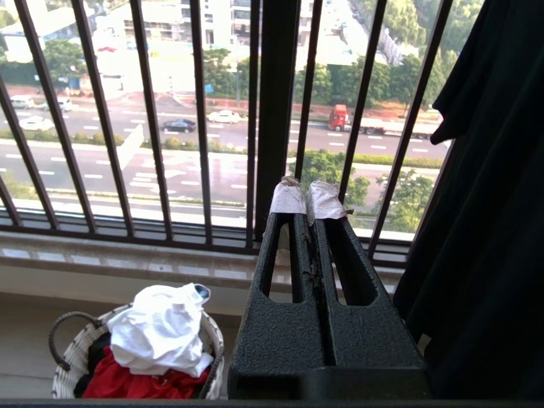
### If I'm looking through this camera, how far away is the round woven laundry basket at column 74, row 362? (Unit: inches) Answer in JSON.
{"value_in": 33.8}

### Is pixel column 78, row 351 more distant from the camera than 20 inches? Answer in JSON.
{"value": true}

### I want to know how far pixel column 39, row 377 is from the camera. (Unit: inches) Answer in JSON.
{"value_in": 46.4}

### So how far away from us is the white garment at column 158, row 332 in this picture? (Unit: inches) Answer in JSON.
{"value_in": 32.0}

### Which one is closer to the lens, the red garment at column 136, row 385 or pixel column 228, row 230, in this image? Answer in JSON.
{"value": "red garment at column 136, row 385"}

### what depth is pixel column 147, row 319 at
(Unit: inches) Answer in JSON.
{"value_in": 32.0}

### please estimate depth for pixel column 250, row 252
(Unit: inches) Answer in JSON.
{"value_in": 50.2}

